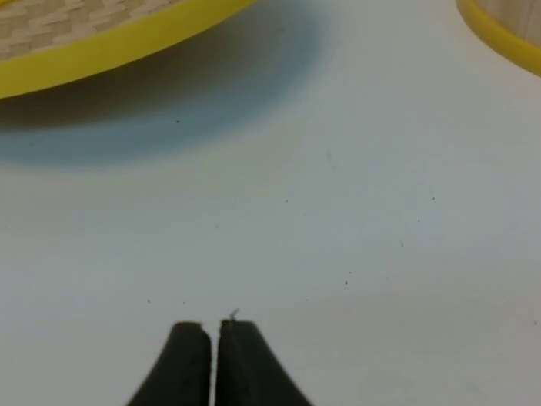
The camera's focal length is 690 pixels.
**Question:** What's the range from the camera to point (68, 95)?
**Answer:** 41.9 centimetres.

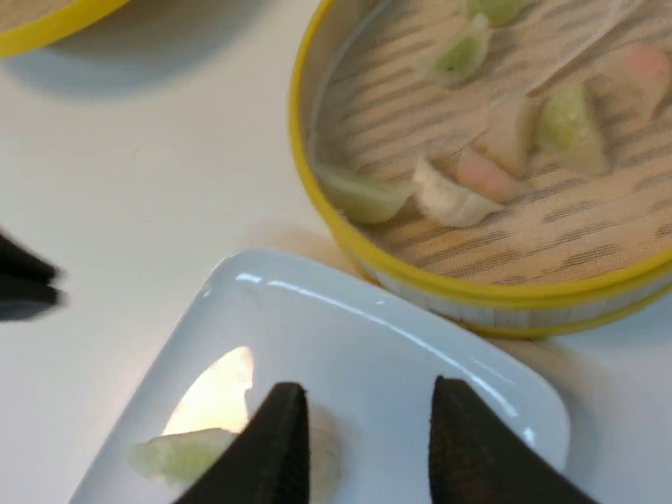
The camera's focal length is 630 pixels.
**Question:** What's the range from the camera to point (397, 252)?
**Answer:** 36.4 centimetres.

